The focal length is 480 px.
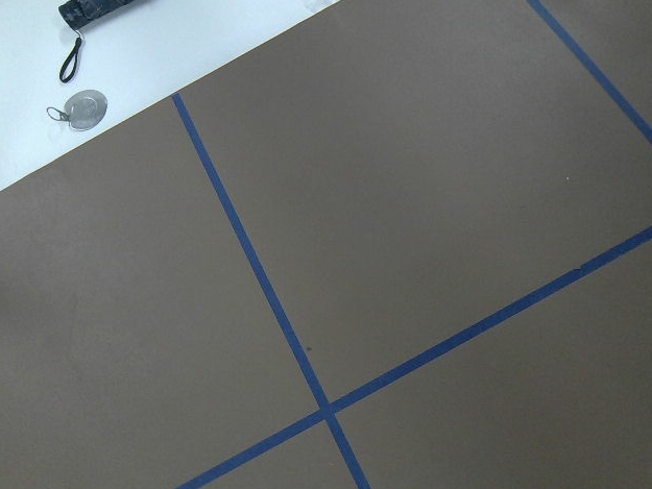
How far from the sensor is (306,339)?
0.476m

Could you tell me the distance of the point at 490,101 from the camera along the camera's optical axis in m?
0.511

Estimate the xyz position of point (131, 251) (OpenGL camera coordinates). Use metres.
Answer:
(-0.213, -0.008, -0.534)

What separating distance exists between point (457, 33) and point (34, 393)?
599mm

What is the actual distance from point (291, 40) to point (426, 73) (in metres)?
0.165

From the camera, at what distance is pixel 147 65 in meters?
0.725

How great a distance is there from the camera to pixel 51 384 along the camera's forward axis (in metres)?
0.508

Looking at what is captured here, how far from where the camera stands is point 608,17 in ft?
1.688

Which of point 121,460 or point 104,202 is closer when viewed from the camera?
point 121,460

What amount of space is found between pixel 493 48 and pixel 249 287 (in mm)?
368

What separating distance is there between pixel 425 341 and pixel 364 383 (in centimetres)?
6.9

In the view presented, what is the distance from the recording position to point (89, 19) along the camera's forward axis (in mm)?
753

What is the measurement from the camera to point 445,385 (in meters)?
0.444

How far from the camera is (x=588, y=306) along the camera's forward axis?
1.449 ft

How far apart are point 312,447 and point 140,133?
0.400 metres

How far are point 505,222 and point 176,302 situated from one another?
0.345m

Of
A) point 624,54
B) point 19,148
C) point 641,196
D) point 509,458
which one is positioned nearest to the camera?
point 509,458

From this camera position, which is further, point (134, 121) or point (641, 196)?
point (134, 121)

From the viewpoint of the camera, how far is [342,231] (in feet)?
1.640

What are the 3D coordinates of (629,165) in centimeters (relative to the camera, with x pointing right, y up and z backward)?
(29.6, 7.7, -46.9)

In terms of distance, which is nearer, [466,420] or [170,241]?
[466,420]

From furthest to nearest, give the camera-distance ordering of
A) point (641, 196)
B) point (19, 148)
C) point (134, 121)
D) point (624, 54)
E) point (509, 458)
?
point (19, 148)
point (134, 121)
point (624, 54)
point (641, 196)
point (509, 458)

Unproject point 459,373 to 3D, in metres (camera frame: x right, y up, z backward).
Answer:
(0.123, -0.119, -0.445)
